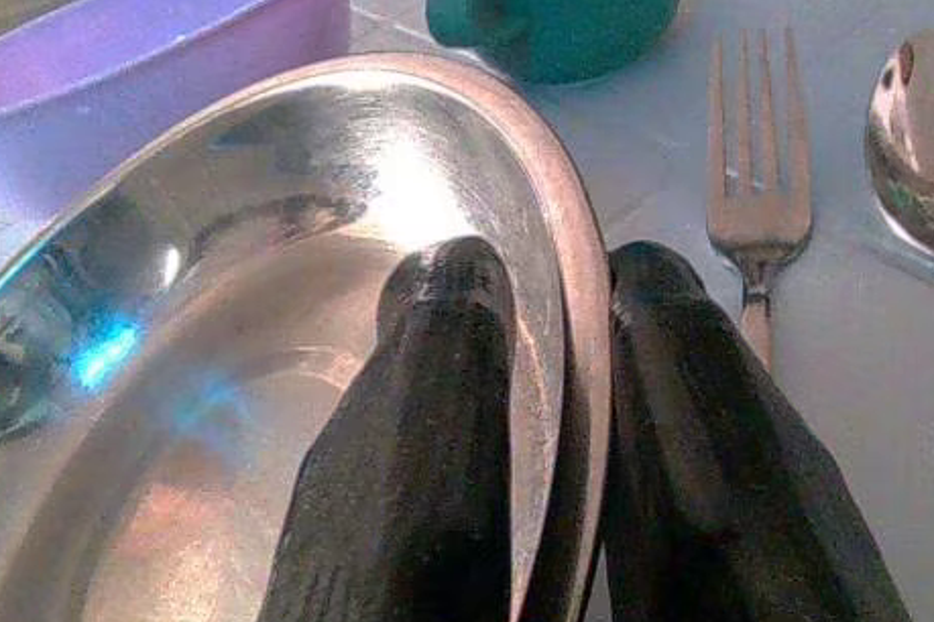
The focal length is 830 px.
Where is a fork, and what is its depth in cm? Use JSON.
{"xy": [760, 224], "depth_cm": 16.9}
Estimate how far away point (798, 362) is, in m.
0.140
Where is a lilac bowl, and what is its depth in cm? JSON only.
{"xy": [49, 104], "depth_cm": 18.4}
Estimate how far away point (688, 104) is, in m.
0.226
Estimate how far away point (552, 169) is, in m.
0.108
